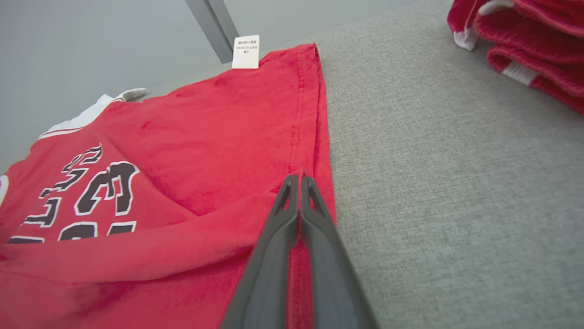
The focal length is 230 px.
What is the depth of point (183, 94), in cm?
24.1
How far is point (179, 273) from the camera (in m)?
0.122
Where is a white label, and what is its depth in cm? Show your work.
Position in the image: (246, 45)
Edges: (245, 36), (245, 68)
Size in pixels = 68 − 36 = 32 px
Actual size ≈ 3.1 cm
Depth = focal length × actual size ÷ size in pixels = 230 × 3.1 ÷ 32 = 22.3 cm
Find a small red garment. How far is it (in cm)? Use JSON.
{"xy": [155, 179], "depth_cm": 17.3}
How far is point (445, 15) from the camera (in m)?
0.218
